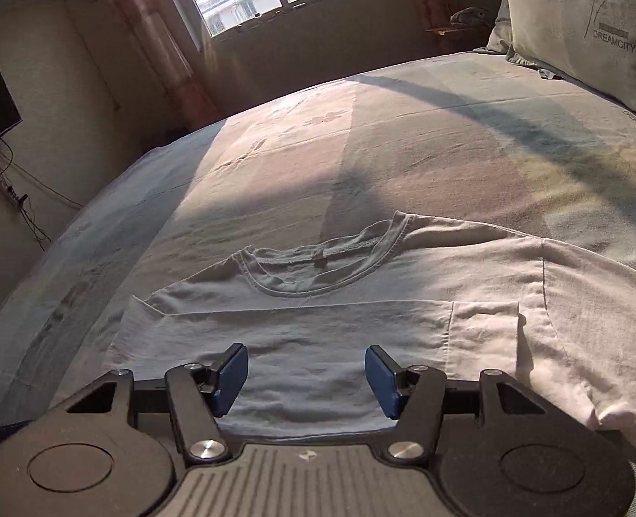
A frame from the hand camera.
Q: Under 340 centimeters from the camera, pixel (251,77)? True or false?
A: True.
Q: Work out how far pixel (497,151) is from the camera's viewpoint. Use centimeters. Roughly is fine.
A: 29
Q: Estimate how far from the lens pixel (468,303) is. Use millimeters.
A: 190
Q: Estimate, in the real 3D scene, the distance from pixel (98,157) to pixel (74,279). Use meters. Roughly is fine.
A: 1.67
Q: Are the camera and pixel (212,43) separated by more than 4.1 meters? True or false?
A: False.
